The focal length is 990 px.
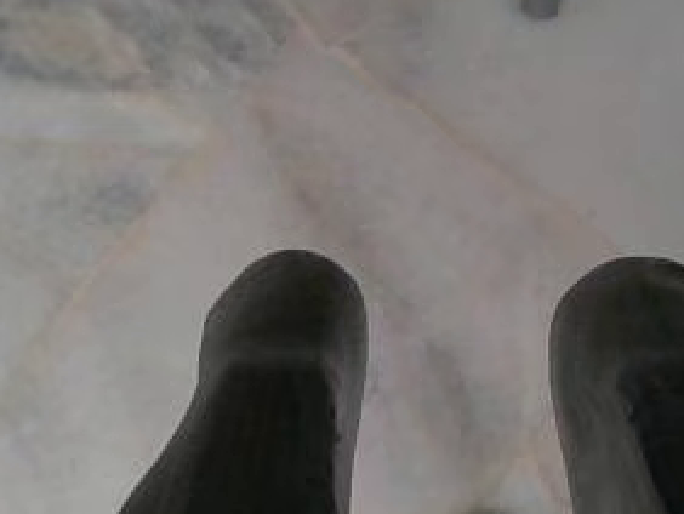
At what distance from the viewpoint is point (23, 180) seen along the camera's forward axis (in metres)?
0.68

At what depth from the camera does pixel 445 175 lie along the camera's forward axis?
0.65 meters

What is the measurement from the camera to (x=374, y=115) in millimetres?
661

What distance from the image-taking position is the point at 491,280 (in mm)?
641

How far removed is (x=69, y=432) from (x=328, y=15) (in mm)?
327

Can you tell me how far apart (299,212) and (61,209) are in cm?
16.2

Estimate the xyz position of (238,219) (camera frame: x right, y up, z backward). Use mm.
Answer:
(-69, 25, -662)

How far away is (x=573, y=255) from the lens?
638mm

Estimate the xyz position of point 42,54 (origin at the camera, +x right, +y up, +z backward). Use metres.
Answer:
(-0.207, 0.140, -0.693)

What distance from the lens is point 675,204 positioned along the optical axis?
636 millimetres

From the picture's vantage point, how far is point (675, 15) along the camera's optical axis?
65.0cm

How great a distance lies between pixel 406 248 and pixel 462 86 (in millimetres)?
115

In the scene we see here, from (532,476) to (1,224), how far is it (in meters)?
0.39

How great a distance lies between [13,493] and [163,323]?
148mm

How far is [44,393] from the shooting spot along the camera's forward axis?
66.2 centimetres

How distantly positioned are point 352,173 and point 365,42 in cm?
9.0

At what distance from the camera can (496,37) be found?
65.9 centimetres

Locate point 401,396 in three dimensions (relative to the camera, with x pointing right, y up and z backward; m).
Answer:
(0.038, -0.090, -0.638)
